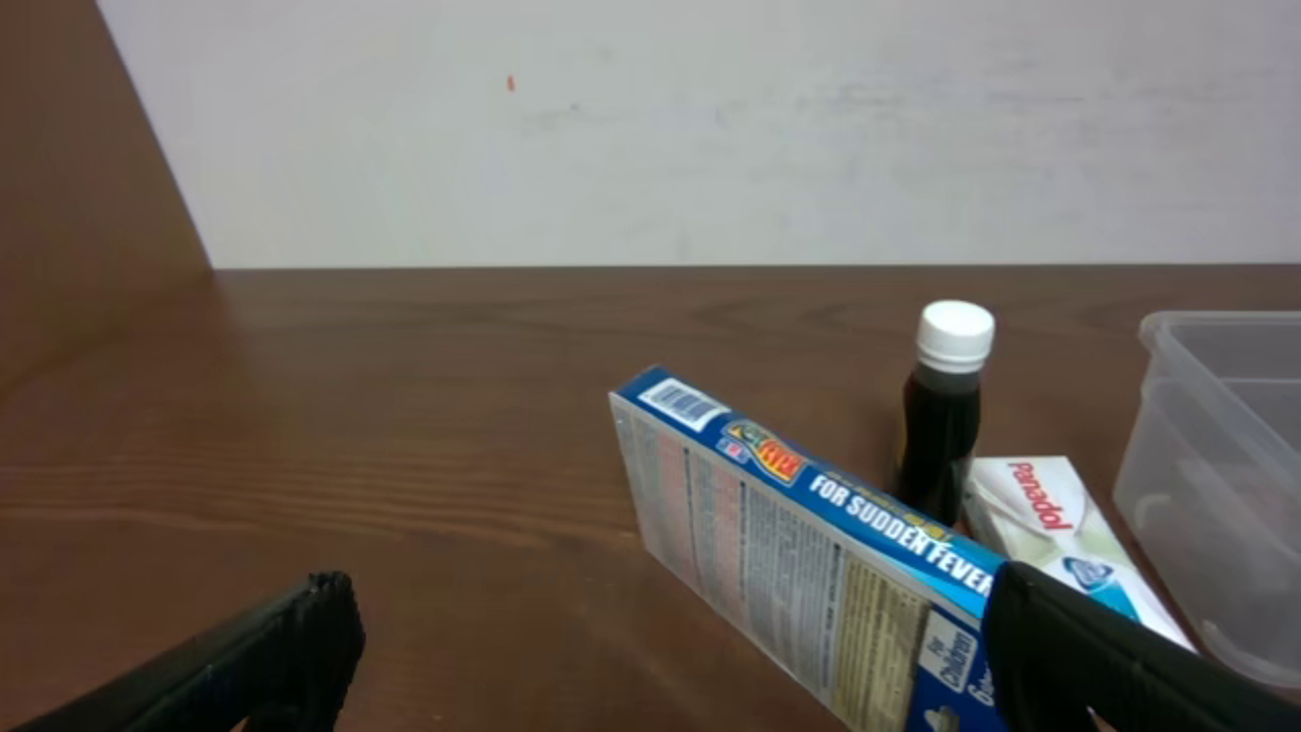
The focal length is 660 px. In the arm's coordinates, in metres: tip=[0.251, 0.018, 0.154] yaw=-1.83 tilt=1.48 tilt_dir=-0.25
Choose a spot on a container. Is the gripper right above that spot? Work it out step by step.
Container: pixel (1208, 486)
Going straight down, the gripper lands: below the image
Offset right in the image ≈ 0.213 m
Offset up in the image ≈ 0.131 m
Image right, in the arm's axes = (cos(yaw), sin(yaw)) = (cos(-1.83), sin(-1.83)) = (-0.256, -0.967)
Image up, in the arm's axes = (-sin(yaw), cos(yaw)) = (0.967, -0.256)
Move = offset right × image right + offset up × image up = 0.213 × (-0.256, -0.967) + 0.131 × (0.967, -0.256) = (0.072, -0.240) m
Target = tip + move = (0.251, 0.018) + (0.072, -0.240) = (0.323, -0.222) m
Distance to move = √(0.072² + (-0.240)²) = 0.251 m
Lined up (within 0.02 m)? 0.251 ≥ 0.02, so no
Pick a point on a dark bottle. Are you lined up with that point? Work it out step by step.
Dark bottle: pixel (956, 332)
Going straight down, the gripper lands: below the image
Offset right in the image ≈ 0.123 m
Offset up in the image ≈ 0.176 m
Image right, in the arm's axes = (cos(yaw), sin(yaw)) = (cos(-1.83), sin(-1.83)) = (-0.256, -0.967)
Image up, in the arm's axes = (-sin(yaw), cos(yaw)) = (0.967, -0.256)
Move = offset right × image right + offset up × image up = 0.123 × (-0.256, -0.967) + 0.176 × (0.967, -0.256) = (0.139, -0.164) m
Target = tip + move = (0.251, 0.018) + (0.139, -0.164) = (0.390, -0.146) m
Distance to move = √(0.139² + (-0.164)²) = 0.215 m
Lined up (within 0.02 m)? 0.215 ≥ 0.02, so no
